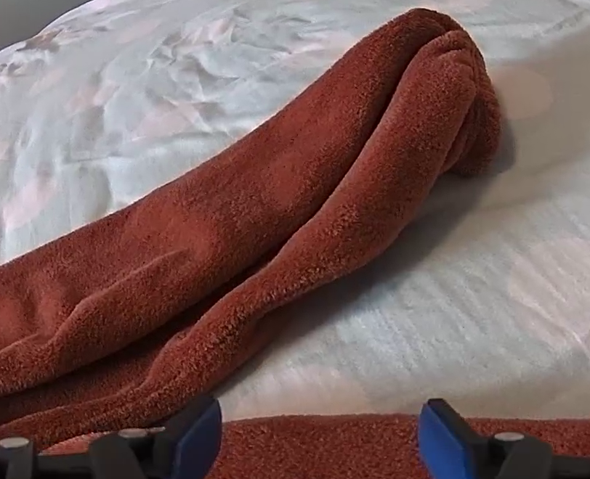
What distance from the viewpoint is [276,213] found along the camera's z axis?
31.2 centimetres

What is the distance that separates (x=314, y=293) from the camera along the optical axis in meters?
0.287

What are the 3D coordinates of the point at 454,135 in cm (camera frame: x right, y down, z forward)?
(8.6, -5.8, 28.5)

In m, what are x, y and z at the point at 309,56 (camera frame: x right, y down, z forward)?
(0.012, -0.169, 0.480)

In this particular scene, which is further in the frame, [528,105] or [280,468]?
[528,105]

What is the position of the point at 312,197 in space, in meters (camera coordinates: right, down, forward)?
(0.010, -0.024, 0.311)

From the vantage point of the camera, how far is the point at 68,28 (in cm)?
89.8

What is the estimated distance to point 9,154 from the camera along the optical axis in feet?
1.855

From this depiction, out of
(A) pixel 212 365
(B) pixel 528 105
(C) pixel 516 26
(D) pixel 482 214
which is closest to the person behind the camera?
(A) pixel 212 365

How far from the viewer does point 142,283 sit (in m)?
0.295

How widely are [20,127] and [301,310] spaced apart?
51.7 cm

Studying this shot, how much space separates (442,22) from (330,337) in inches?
8.68

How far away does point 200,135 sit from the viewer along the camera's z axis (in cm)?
43.7

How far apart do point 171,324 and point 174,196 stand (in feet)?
0.295

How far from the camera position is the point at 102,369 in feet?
0.937

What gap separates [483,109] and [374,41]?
0.264ft

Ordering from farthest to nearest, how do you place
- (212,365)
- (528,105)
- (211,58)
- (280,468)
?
1. (211,58)
2. (528,105)
3. (212,365)
4. (280,468)

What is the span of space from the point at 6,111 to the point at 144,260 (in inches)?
20.42

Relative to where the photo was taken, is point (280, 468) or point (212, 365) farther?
point (212, 365)

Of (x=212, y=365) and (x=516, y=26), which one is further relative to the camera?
(x=516, y=26)

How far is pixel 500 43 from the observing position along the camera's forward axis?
41.2cm

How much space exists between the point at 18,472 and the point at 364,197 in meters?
0.217

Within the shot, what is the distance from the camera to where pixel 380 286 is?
27.8 cm
